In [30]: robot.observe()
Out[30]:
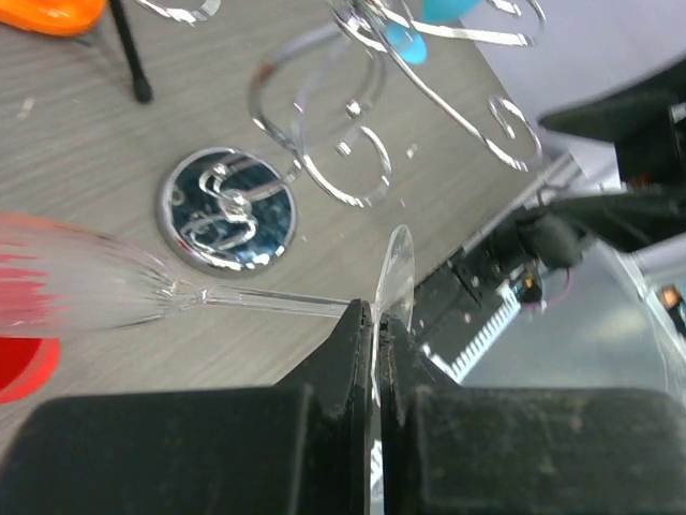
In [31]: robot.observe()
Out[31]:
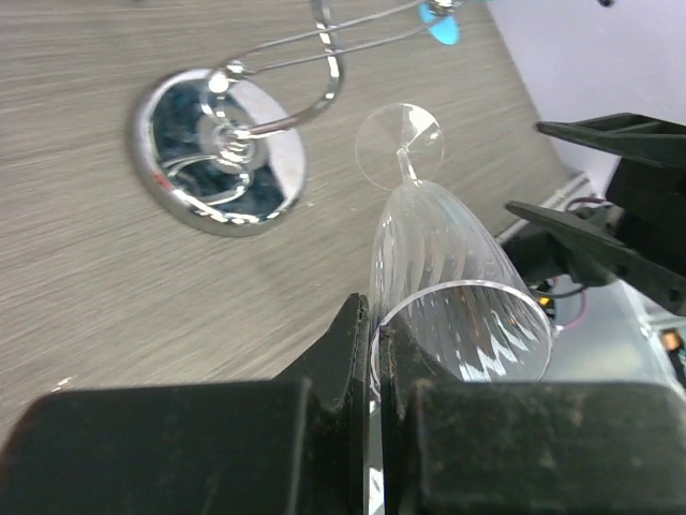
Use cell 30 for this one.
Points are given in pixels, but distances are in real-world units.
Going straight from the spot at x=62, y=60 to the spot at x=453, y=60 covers 56.7 centimeters.
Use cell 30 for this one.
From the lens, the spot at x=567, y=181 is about 82.2 centimeters away.
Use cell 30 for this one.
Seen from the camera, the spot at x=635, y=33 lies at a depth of 66.2 centimeters.
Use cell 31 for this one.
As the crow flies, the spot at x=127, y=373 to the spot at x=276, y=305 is 12.2 centimeters.
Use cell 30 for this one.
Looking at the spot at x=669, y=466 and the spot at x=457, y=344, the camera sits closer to the spot at x=669, y=466.
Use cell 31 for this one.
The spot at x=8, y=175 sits 32.1 centimeters from the camera.
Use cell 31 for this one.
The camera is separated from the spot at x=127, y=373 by 32.7 centimeters.
